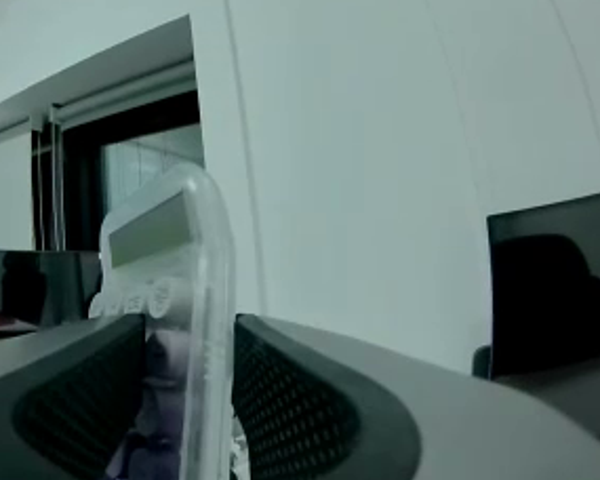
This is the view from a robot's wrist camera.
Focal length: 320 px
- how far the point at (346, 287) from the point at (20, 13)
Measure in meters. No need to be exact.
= 1.53
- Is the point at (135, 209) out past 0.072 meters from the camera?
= yes
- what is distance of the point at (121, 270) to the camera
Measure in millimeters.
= 110
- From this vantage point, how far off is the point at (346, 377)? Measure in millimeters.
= 77
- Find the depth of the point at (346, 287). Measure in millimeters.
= 665
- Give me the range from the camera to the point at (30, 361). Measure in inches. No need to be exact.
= 2
